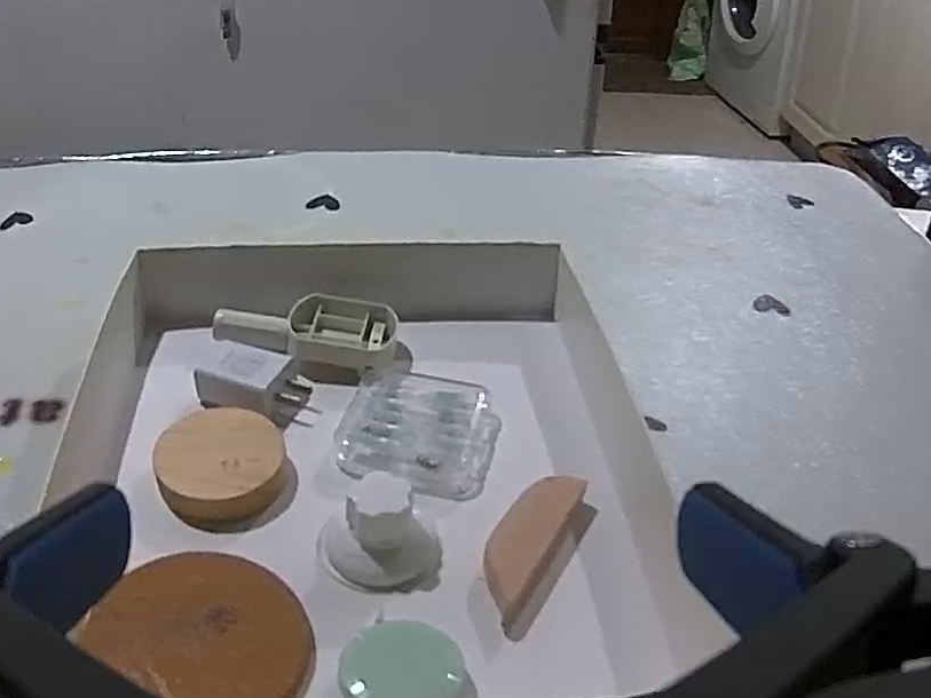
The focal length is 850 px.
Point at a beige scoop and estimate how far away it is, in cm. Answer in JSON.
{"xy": [320, 333], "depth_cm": 49.9}
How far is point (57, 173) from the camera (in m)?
0.715
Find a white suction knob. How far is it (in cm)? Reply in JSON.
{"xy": [383, 534], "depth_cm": 35.4}
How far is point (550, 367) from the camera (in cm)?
49.7
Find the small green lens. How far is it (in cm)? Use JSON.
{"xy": [402, 668], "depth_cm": 30.6}
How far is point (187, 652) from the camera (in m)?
0.312
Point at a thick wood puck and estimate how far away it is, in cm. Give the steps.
Position in the image: (222, 468)
Edges: (157, 486), (287, 449)
Size in the image = sqrt((287 - 157)^2 + (486 - 449)^2) = 135 px
Physical size ≈ 6.6 cm
Depth = focal length * physical size / size in the image = 850 * 6.6 / 135 = 41.6 cm
